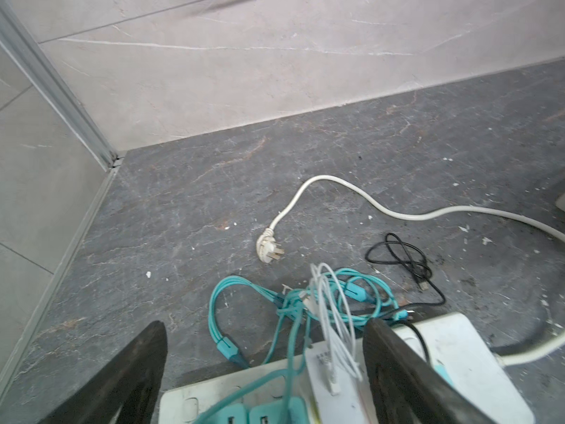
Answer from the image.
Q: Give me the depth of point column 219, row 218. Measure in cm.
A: 38.6 centimeters
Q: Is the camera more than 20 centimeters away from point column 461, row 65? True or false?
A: True
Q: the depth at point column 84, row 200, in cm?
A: 50.4 centimeters
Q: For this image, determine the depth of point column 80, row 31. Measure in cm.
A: 39.7 centimeters
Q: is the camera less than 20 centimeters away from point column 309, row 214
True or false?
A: False
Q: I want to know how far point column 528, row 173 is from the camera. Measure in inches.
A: 14.3 inches
